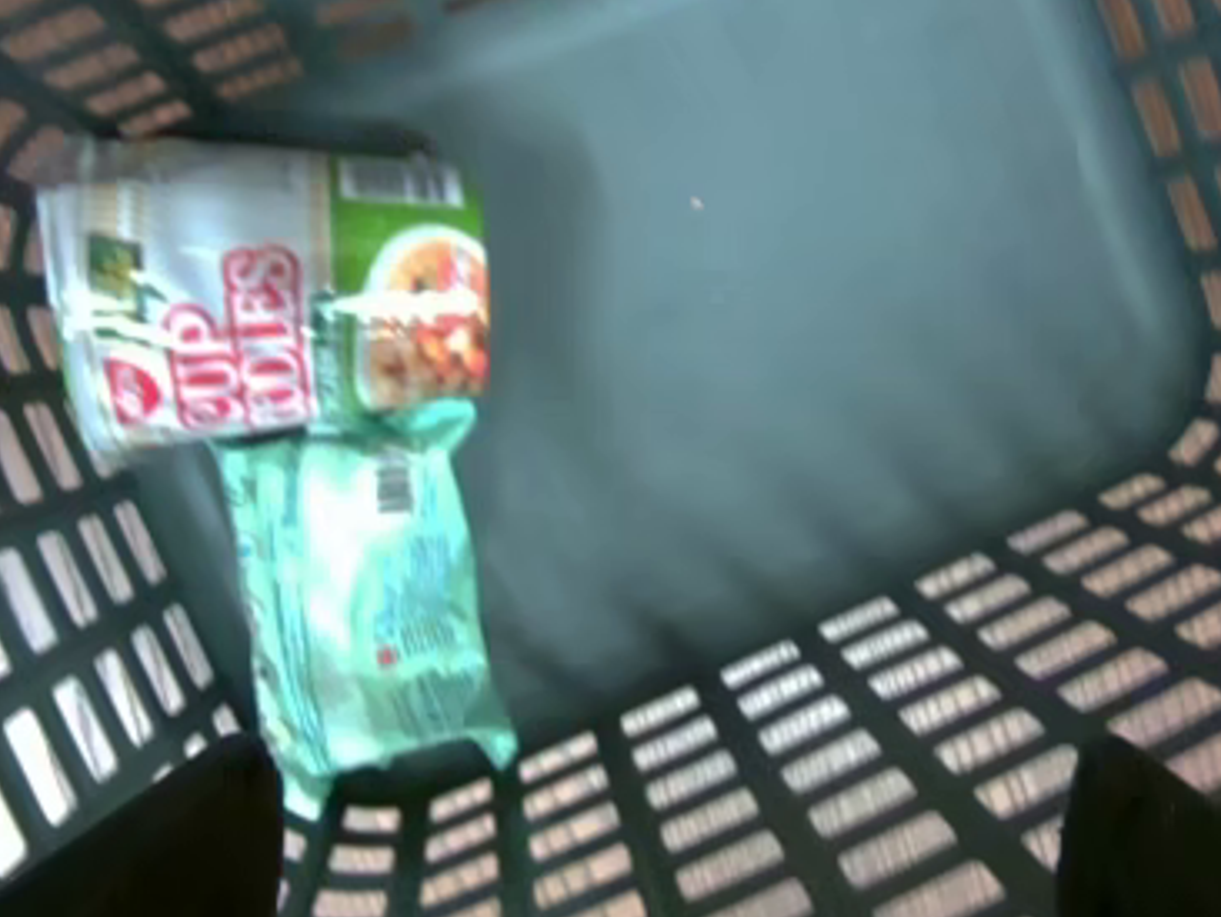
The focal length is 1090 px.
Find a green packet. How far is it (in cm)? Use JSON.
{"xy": [341, 498], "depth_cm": 33.0}
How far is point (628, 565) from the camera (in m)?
0.374
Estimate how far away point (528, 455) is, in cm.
37.0
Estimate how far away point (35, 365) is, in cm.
29.3
